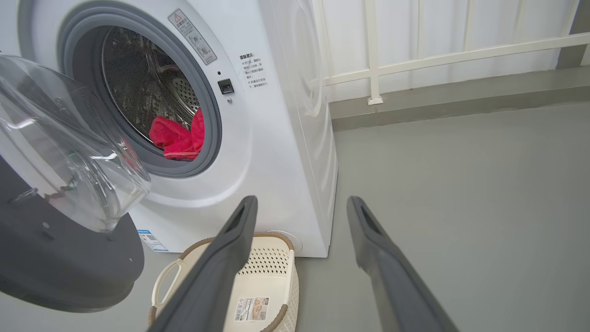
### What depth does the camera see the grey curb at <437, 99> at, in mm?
I'd say 1103 mm.

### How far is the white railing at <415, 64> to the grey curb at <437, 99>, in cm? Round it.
My estimate is 22 cm.

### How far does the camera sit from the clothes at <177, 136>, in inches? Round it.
About 23 in.

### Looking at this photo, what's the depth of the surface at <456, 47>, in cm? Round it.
Approximately 108 cm.

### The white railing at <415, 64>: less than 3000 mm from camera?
Yes.

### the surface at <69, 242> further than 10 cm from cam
Yes.

